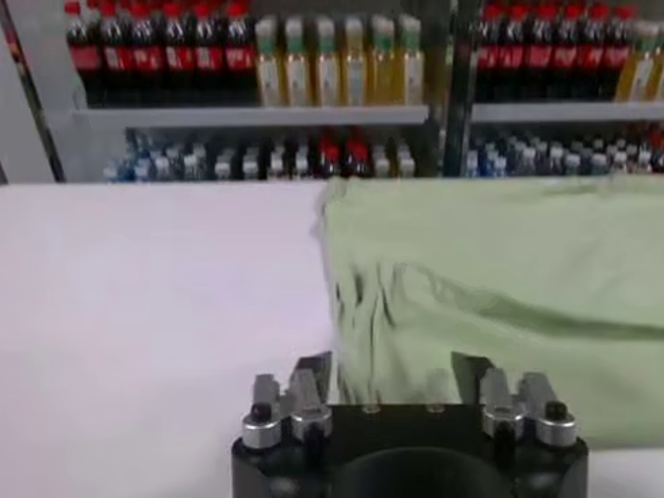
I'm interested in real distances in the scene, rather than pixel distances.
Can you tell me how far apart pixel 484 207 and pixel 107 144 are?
48.36 inches

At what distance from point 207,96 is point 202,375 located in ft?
3.433

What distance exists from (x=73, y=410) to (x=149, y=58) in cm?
107.3

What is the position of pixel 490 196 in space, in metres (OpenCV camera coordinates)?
(0.164, -0.054, 0.450)

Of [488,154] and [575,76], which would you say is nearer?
[575,76]

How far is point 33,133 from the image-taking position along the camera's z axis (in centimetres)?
182.3

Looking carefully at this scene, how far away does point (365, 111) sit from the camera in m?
1.147

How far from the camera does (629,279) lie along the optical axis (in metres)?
0.326

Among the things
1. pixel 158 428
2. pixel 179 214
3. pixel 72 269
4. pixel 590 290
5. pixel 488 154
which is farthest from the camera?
pixel 488 154

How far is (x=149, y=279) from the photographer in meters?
0.340

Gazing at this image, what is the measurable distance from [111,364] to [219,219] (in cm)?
18.1

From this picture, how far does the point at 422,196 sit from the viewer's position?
1.476 ft

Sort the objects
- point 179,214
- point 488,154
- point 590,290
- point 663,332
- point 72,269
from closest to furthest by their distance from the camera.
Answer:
1. point 663,332
2. point 590,290
3. point 72,269
4. point 179,214
5. point 488,154

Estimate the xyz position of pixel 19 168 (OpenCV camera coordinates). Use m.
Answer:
(-1.252, -0.323, 1.890)

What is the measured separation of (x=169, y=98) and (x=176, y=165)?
17.2 centimetres

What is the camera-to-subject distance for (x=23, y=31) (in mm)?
1054

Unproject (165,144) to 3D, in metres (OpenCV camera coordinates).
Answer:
(-0.510, -0.323, 1.423)

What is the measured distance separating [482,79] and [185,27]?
74.6 centimetres

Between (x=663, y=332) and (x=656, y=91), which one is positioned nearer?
(x=663, y=332)

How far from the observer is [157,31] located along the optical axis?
1.095 meters

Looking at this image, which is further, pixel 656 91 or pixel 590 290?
pixel 656 91

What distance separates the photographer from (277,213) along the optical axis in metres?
0.428

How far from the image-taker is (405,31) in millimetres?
1107
